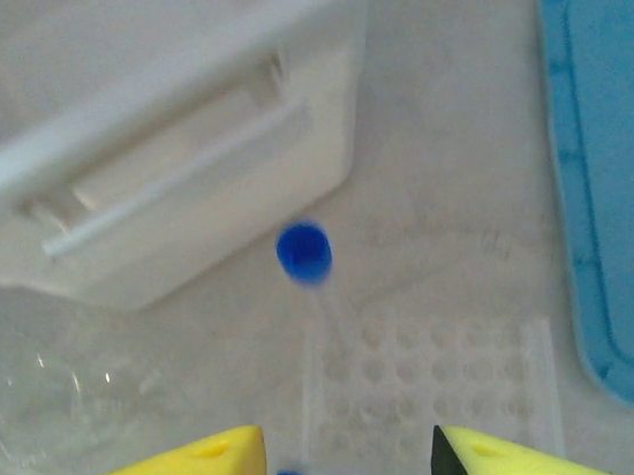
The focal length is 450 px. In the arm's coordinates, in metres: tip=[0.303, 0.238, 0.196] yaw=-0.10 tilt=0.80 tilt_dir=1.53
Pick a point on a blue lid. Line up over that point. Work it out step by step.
Blue lid: pixel (624, 208)
Going straight down, the gripper lands at: (365, 443)
Offset right in the image ~ 0.169 m
Offset up in the image ~ 0.140 m
Image right, in the arm's axes = (cos(yaw), sin(yaw)) = (cos(-0.10), sin(-0.10)) = (0.995, -0.100)
Image up, in the arm's axes = (-sin(yaw), cos(yaw)) = (0.100, 0.995)
Move = offset right * image right + offset up * image up = 0.169 * (0.995, -0.100) + 0.140 * (0.100, 0.995) = (0.182, 0.122) m
New position = tip + move = (0.303, 0.238) + (0.182, 0.122) = (0.485, 0.360) m
Distance to move = sqrt(0.182**2 + 0.122**2) = 0.219 m
Lined up to begin with (within 0.02 m)? 0.219 >= 0.02, so no
